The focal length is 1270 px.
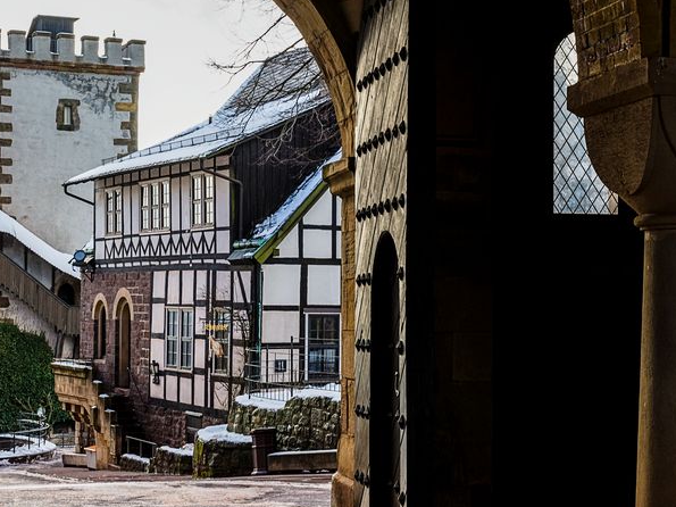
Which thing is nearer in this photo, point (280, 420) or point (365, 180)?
point (365, 180)

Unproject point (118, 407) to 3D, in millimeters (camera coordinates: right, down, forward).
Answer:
(-4638, 3256, 26860)

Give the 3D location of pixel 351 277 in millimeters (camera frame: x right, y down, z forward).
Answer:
(87, 156, 8140)

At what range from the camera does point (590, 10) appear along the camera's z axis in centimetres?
529

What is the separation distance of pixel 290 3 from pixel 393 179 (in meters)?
2.10

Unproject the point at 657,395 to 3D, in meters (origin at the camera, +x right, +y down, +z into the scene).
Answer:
(1.23, 0.54, 4.90)

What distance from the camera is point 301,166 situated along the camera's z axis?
2423 cm

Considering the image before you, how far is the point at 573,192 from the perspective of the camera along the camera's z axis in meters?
7.47

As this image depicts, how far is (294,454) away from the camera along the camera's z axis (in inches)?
611

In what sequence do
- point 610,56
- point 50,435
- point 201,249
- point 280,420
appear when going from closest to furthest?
1. point 610,56
2. point 280,420
3. point 201,249
4. point 50,435

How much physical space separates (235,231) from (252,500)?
12763mm

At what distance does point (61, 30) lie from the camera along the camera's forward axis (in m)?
40.9

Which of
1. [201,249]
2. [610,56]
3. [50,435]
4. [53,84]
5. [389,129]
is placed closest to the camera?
[610,56]

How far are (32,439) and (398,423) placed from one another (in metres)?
22.1

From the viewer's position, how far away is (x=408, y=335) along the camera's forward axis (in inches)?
252

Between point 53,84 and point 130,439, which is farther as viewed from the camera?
point 53,84

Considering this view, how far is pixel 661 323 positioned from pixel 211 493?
7.44 m

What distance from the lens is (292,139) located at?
2312 cm

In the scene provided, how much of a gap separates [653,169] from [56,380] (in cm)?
2635

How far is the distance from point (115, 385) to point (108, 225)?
143 inches

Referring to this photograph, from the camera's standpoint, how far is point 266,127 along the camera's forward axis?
23.2 metres

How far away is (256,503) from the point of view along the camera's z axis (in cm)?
1086

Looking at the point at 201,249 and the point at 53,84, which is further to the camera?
the point at 53,84
